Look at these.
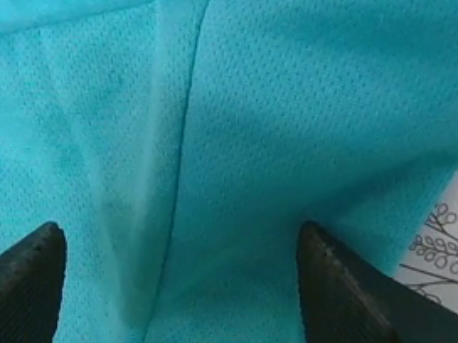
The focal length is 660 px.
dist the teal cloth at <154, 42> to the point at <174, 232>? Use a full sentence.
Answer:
The segment joining the teal cloth at <154, 42> and the point at <174, 232> has a length of 1.7 inches.
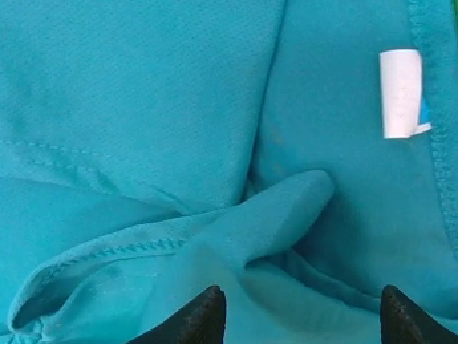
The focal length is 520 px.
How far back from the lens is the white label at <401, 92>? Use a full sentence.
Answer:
Measured from the camera, the white label at <401, 92> is 6.5 inches away.
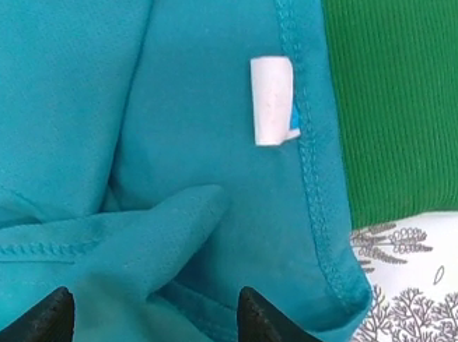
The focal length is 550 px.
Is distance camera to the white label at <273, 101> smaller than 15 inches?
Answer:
yep
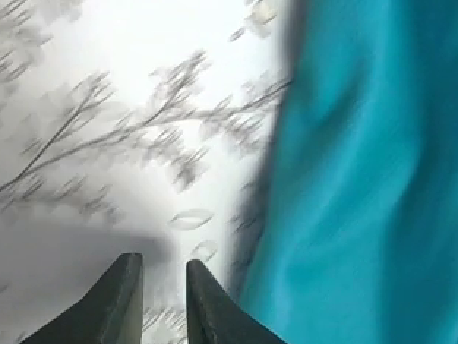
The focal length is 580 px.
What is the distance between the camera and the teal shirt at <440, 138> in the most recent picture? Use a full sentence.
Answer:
Measured from the camera, the teal shirt at <440, 138> in the most recent picture is 6.5 inches away.
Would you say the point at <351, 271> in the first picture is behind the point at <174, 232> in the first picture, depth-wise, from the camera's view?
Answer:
nope
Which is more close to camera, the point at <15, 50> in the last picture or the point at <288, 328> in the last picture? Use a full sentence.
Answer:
Of the two, the point at <15, 50> in the last picture and the point at <288, 328> in the last picture, the one nearest the camera is the point at <15, 50> in the last picture.
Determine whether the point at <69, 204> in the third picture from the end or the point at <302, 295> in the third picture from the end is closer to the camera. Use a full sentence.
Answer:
Of the two, the point at <69, 204> in the third picture from the end and the point at <302, 295> in the third picture from the end, the one nearest the camera is the point at <302, 295> in the third picture from the end.
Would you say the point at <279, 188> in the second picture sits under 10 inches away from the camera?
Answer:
yep
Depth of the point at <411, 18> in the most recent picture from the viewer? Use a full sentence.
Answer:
Measured from the camera, the point at <411, 18> in the most recent picture is 6.2 inches away.
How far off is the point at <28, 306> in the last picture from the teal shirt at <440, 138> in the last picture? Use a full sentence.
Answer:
The 3D distance between the teal shirt at <440, 138> in the last picture and the point at <28, 306> in the last picture comes to 4.7 inches.
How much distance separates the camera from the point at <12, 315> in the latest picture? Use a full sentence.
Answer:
Relative to the camera, the point at <12, 315> in the latest picture sits at a depth of 5.5 inches.
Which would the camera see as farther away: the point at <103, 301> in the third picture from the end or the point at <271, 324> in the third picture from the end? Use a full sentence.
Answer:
Ranking the point at <103, 301> in the third picture from the end and the point at <271, 324> in the third picture from the end by depth, the farther comes out as the point at <103, 301> in the third picture from the end.
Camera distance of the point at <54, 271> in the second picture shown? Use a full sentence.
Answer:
The distance from the camera to the point at <54, 271> in the second picture shown is 8.6 inches.
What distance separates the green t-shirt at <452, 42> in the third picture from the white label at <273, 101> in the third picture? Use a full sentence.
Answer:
The distance from the green t-shirt at <452, 42> in the third picture to the white label at <273, 101> in the third picture is 2.3 inches.
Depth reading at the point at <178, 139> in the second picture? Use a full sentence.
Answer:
The estimated depth of the point at <178, 139> in the second picture from the camera is 7.8 inches.
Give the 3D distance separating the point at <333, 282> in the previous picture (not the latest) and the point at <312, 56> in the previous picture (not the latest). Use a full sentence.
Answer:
The vector from the point at <333, 282> in the previous picture (not the latest) to the point at <312, 56> in the previous picture (not the latest) has a length of 3.0 inches.
